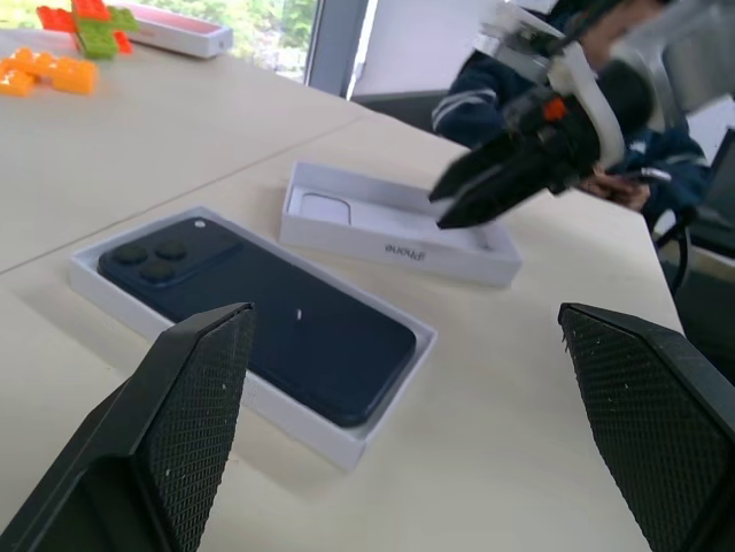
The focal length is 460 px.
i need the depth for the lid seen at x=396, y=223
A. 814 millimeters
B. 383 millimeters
B
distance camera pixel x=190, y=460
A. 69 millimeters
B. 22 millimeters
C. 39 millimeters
A
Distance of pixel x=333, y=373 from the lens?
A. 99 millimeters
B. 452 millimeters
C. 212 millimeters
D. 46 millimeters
C
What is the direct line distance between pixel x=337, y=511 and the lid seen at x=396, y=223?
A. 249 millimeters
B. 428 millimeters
A
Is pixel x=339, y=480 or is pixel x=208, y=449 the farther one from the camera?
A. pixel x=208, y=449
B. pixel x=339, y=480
B
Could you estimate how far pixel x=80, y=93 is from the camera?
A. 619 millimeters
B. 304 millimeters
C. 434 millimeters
C
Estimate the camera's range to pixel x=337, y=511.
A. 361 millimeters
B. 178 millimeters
B
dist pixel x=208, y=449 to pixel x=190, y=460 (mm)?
7 millimeters
